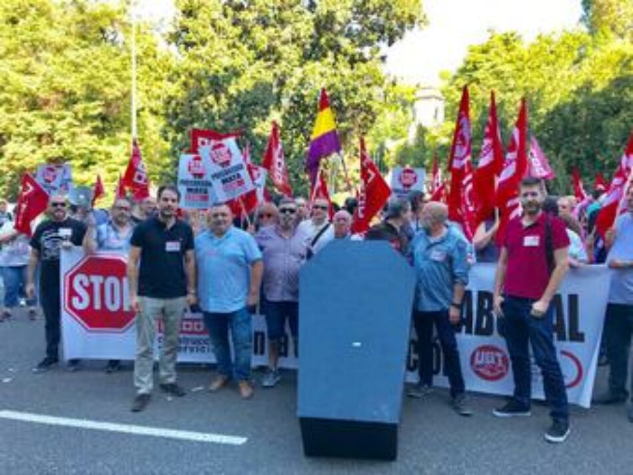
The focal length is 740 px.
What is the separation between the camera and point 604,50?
31.8 m

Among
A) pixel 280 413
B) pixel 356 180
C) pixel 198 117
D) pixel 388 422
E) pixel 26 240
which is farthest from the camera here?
pixel 356 180

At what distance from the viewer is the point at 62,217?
7.70 meters

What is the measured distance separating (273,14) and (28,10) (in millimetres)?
10956

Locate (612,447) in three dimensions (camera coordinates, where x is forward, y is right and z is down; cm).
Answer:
(532, 213, 151)

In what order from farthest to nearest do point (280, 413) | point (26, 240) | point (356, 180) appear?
point (356, 180), point (26, 240), point (280, 413)

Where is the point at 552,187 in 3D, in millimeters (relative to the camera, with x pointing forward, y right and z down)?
(23250, 7398, -1570)

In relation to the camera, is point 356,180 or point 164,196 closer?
point 164,196

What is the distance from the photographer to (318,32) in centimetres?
2428

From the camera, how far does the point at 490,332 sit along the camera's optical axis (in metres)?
6.56

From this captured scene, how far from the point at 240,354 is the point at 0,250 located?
19.9 ft

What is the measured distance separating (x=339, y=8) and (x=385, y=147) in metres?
43.9

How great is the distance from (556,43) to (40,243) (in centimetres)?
3291

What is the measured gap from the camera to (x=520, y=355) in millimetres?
5949

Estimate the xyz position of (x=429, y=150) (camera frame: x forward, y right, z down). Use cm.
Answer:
(4722, 720, -557)

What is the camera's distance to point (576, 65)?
3559 centimetres

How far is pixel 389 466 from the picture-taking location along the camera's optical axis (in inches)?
194

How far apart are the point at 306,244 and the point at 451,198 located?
5.46ft

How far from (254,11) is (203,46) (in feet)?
6.48

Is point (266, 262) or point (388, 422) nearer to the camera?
point (388, 422)

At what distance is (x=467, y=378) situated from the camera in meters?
6.70

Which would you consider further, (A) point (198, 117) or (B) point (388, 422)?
(A) point (198, 117)

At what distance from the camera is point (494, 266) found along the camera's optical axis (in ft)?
21.6
